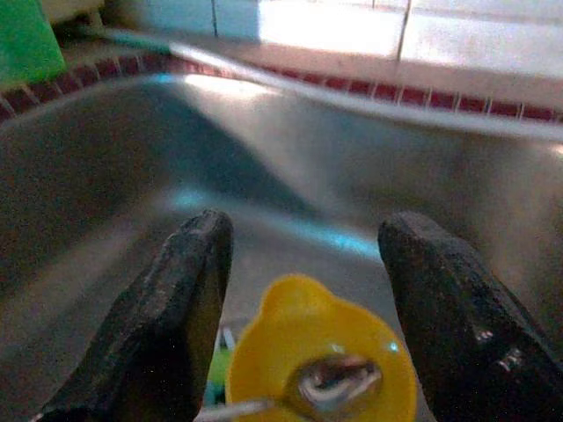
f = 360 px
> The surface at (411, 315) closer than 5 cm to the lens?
nope
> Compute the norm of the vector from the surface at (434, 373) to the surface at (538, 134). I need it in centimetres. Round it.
approx. 20 cm
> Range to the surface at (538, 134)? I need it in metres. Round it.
approx. 0.21 m
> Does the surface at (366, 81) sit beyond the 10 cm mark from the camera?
yep
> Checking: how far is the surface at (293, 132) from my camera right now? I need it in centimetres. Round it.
approx. 29 cm
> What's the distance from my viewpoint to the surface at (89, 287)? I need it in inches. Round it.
approx. 12 in
